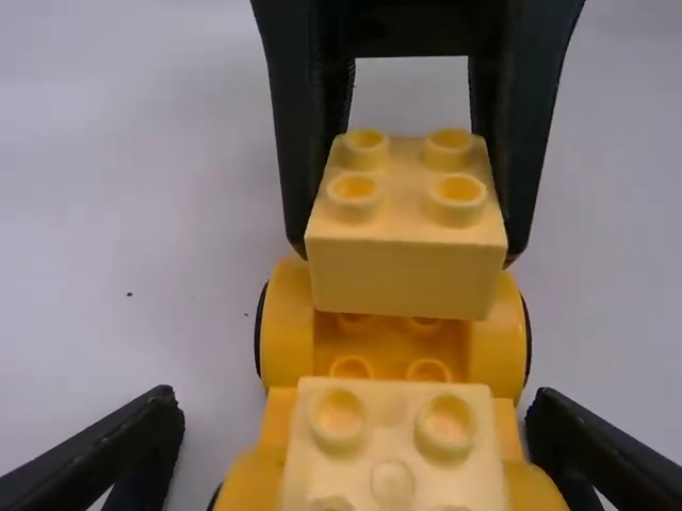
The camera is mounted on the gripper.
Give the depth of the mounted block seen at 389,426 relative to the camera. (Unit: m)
0.065 m.

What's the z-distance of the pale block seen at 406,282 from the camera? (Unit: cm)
7.4 cm.

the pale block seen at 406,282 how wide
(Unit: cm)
3.3 cm.

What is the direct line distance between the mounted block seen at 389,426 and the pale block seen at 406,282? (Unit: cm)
2.4 cm.

